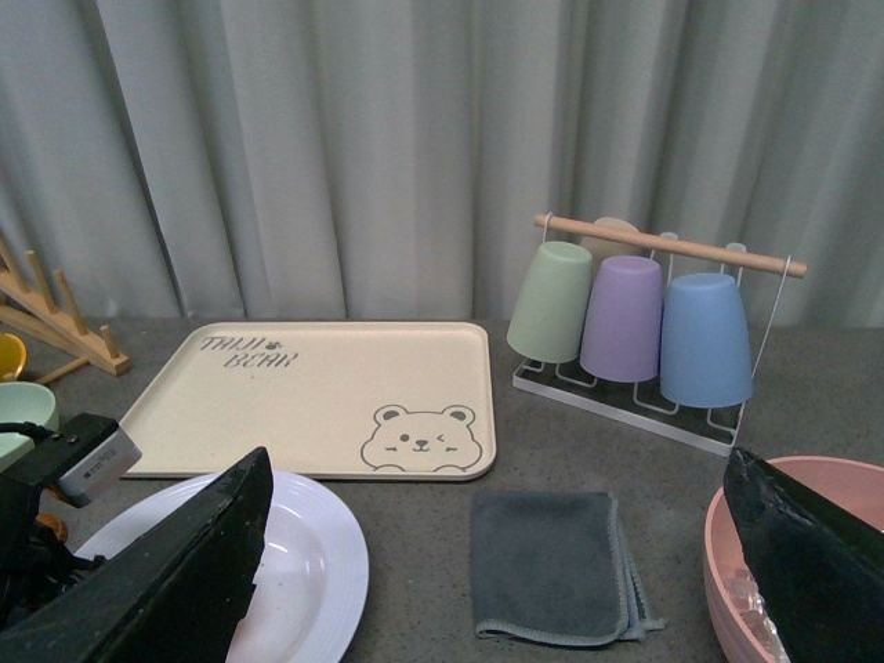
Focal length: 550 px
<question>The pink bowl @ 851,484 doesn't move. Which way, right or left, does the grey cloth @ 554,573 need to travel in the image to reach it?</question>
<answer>Right.</answer>
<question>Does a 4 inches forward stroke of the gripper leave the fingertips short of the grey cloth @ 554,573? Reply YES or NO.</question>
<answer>YES.</answer>
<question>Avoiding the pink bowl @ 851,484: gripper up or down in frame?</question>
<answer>Up.</answer>
